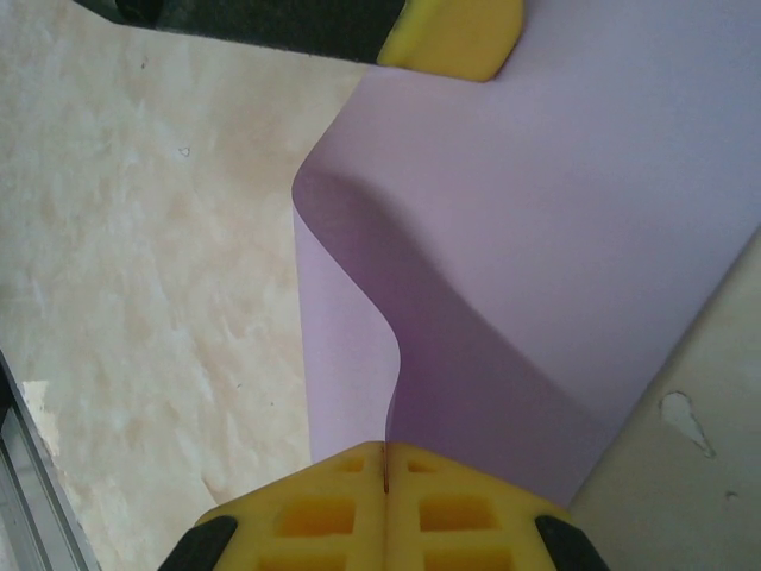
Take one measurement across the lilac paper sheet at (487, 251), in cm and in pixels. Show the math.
True size ~ 10.7 cm
Opposite edges: (297, 251), (740, 251)
Size in pixels = 740 - 297 = 443 px
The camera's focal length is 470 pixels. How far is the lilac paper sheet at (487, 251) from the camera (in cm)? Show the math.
Depth = focal length * true size / size in pixels = 470 * 10.7 / 443 = 11.4 cm
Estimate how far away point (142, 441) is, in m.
0.19
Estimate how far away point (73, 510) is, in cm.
21.9
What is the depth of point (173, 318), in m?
0.18
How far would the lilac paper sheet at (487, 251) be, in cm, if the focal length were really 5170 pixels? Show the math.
Depth = focal length * true size / size in pixels = 5170 * 10.7 / 443 = 124.9 cm
